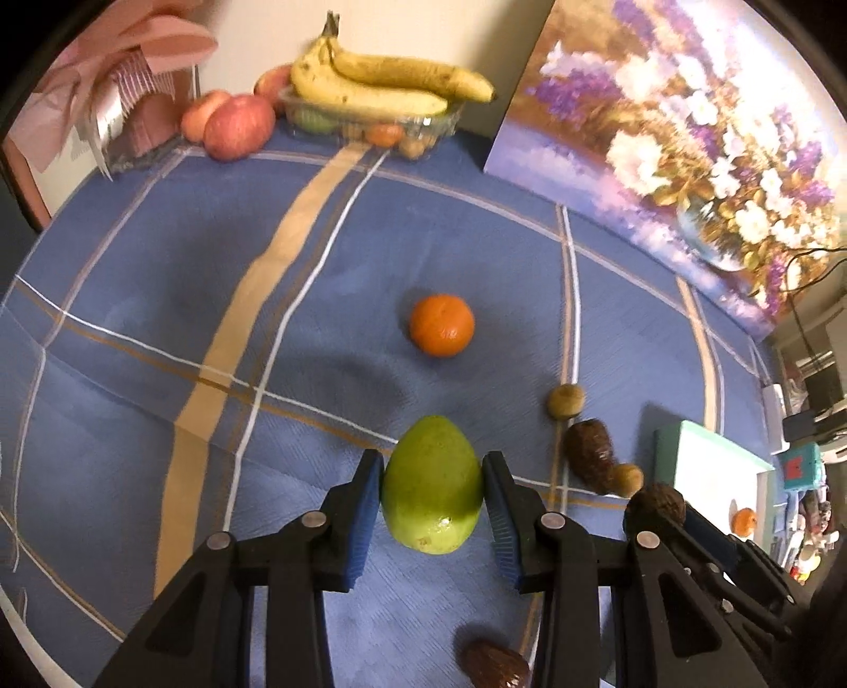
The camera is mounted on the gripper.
- What's the grasp width for the orange (cm)? Just the number.
= 4.0
- please estimate depth for the orange
Give it in cm. Just the number.
= 18.4
- Tell me the distance between the camera and the green pear. Give it in cm. Just the number.
= 10.5
- In three-dimensional space, how far apart are the orange near (442, 324) and the green pear near (432, 485) (cm)? Just the number.
= 10.3
